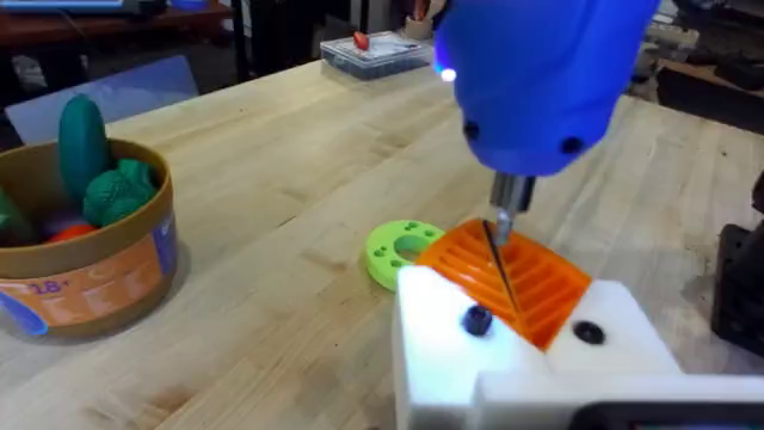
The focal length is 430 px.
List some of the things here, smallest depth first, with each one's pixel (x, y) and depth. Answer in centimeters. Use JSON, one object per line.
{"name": "brown bucket", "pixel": [105, 280], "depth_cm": 28.9}
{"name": "green toy cucumber", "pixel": [84, 149], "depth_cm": 32.1}
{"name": "black metal bracket", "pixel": [738, 308], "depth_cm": 39.3}
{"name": "lime green plastic ring", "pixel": [394, 245], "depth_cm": 41.0}
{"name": "clear plastic case", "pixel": [389, 53], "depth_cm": 81.1}

